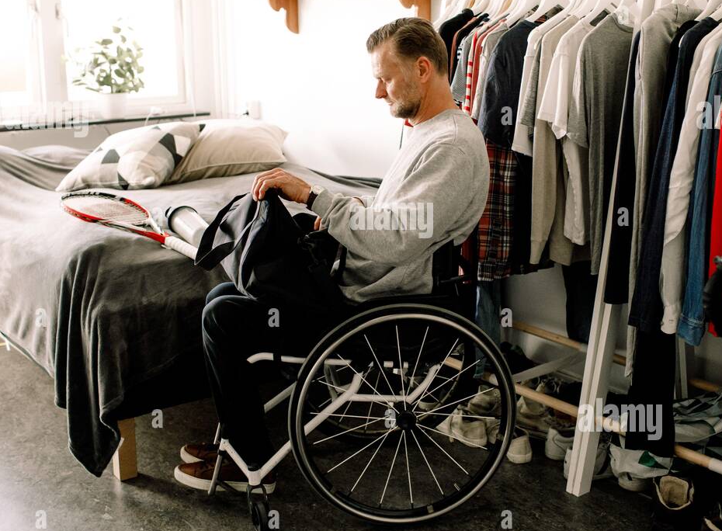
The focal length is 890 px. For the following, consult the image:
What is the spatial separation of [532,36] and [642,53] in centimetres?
36

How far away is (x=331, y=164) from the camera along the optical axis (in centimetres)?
407

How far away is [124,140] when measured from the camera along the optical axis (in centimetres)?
353

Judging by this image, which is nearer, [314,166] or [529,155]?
[529,155]

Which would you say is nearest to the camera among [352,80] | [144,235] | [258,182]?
[258,182]

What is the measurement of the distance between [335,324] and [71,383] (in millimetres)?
783

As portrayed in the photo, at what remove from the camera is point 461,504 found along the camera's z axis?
236cm

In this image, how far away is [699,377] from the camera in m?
2.66

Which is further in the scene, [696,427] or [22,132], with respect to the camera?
[22,132]

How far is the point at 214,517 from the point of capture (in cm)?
241

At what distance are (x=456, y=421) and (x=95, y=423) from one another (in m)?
1.09

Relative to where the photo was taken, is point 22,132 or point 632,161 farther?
point 22,132

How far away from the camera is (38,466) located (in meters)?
2.68

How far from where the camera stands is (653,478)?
96.9 inches

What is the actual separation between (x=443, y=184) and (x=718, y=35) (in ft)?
2.42

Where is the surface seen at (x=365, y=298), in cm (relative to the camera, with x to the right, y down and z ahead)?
(1, 8, 221)

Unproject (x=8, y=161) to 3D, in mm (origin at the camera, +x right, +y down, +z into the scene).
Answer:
(-1378, -410, 3538)

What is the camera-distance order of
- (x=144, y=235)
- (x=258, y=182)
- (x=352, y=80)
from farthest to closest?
(x=352, y=80) > (x=144, y=235) > (x=258, y=182)

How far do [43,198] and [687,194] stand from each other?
88.2 inches

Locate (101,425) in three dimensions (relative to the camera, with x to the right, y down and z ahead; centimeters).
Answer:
(-71, 43, 246)

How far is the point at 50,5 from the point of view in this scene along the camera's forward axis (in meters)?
4.15

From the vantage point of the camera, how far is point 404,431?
234 cm

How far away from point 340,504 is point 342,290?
55 centimetres
